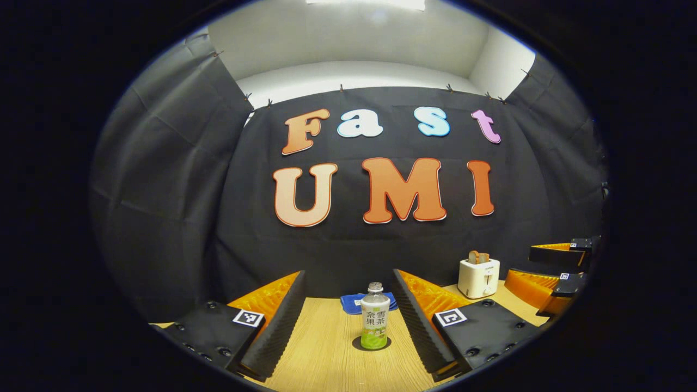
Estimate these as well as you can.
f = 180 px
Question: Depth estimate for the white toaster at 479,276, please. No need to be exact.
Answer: Estimated at 40 cm.

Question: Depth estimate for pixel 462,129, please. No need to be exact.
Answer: Estimated at 72 cm.

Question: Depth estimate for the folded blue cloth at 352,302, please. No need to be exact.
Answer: Estimated at 54 cm.

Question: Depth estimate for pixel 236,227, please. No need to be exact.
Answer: Estimated at 68 cm.

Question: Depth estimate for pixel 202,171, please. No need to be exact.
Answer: Estimated at 62 cm.

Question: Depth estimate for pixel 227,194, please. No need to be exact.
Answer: Estimated at 75 cm.

